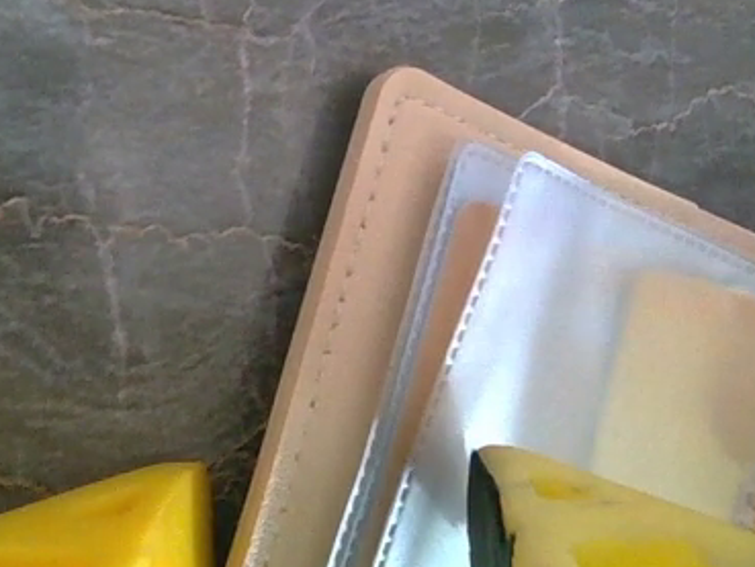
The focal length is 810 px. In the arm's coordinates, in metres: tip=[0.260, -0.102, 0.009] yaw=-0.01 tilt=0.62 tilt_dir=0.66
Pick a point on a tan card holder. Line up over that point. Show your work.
Tan card holder: at (414, 121)
Going straight down, the gripper lands at: (343, 488)
Gap right in the picture ≈ 0.012 m
Gap up in the picture ≈ 0.042 m
Picture right, in the arm's axes = (cos(yaw), sin(yaw)) = (cos(-0.01), sin(-0.01)) = (1.000, -0.010)
Picture up, in the arm's axes = (-sin(yaw), cos(yaw)) = (0.010, 1.000)
Move = gap right × picture right + gap up × picture up = 0.012 × (1.000, -0.010) + 0.042 × (0.010, 1.000) = (0.012, 0.042) m
Target = tip + move = (0.260, -0.102) + (0.012, 0.042) = (0.272, -0.060) m
Distance to move = √(0.012² + 0.042²) = 0.044 m
Lined up already (within 0.02 m)? 0.044 ≥ 0.02, so no
